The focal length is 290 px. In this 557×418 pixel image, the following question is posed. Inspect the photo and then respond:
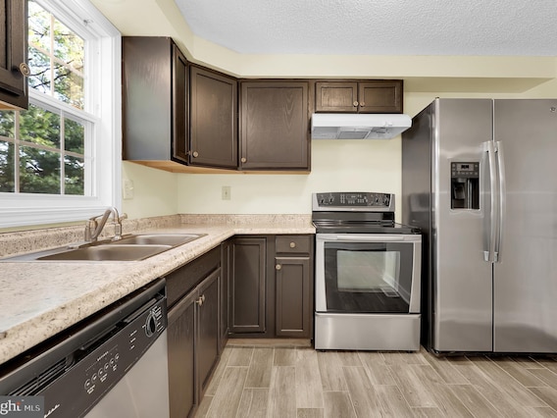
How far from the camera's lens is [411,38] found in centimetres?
215

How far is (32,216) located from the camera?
1314 mm

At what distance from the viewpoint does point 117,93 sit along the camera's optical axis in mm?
1906

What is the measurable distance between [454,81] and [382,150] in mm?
815

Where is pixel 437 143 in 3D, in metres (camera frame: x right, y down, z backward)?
(1.13, -0.46, -2.01)

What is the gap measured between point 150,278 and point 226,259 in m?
1.20

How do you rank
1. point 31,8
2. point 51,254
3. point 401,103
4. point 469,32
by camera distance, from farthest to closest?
point 401,103, point 469,32, point 31,8, point 51,254

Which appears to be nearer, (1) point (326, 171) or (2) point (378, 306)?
(2) point (378, 306)

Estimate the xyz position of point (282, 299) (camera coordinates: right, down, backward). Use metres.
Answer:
(0.04, 0.70, -2.22)

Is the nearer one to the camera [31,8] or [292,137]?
[31,8]

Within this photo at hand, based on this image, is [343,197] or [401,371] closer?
[401,371]

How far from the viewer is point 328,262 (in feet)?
7.07

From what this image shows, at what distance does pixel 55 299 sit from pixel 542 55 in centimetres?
349

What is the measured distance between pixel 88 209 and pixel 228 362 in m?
1.33

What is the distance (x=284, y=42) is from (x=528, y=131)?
188cm

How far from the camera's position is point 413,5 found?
5.87 feet

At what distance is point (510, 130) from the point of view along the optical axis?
197 cm

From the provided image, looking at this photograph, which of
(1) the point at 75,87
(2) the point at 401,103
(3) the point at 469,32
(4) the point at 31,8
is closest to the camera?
(4) the point at 31,8

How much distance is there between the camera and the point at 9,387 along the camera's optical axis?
462mm

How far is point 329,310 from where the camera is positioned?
2173mm

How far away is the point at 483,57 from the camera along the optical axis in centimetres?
236

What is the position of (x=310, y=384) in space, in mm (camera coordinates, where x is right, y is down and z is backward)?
(199, 1080, -1782)

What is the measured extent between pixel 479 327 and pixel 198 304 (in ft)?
6.33
